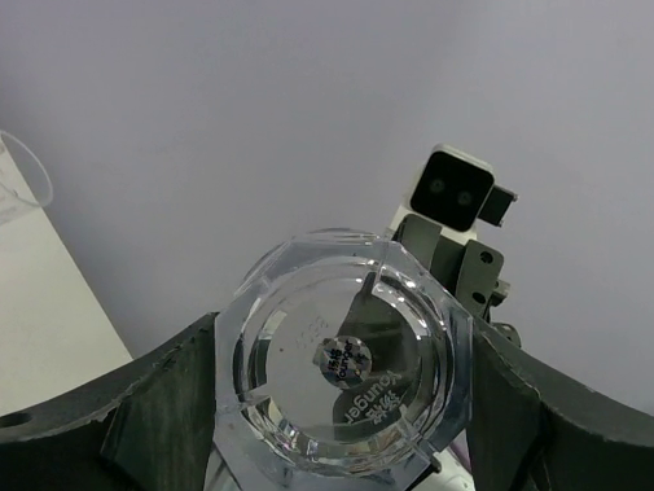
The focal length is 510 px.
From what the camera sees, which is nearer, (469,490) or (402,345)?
(402,345)

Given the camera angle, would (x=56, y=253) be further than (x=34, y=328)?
Yes

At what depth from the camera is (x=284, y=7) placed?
26.74 inches

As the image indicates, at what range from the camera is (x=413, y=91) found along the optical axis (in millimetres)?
668

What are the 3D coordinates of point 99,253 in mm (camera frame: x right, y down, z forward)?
(-314, 12, 722)

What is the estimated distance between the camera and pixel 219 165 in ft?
2.30

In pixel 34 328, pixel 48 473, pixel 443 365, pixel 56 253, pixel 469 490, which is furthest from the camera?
pixel 56 253

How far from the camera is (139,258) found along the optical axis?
71.9cm

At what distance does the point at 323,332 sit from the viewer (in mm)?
133

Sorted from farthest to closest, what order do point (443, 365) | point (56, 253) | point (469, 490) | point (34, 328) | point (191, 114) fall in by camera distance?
point (191, 114) > point (56, 253) > point (34, 328) > point (469, 490) > point (443, 365)

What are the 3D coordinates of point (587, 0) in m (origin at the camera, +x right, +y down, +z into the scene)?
(0.335, -0.315, 0.634)

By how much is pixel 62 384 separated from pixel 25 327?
69 millimetres

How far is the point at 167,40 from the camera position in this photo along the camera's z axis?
0.70 meters

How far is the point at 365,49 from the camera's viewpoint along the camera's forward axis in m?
0.67

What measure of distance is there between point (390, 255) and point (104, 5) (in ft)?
2.35

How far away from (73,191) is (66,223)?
1.79 inches

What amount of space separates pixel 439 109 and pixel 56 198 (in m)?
0.53

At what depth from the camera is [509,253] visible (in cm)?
66.6

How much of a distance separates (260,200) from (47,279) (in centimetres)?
27.1

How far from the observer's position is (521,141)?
65.7 cm

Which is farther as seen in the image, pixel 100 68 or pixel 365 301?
pixel 100 68

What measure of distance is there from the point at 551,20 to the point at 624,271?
34.7 cm

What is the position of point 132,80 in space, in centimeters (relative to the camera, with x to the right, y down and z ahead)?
(-25.7, -21.8, 70.3)
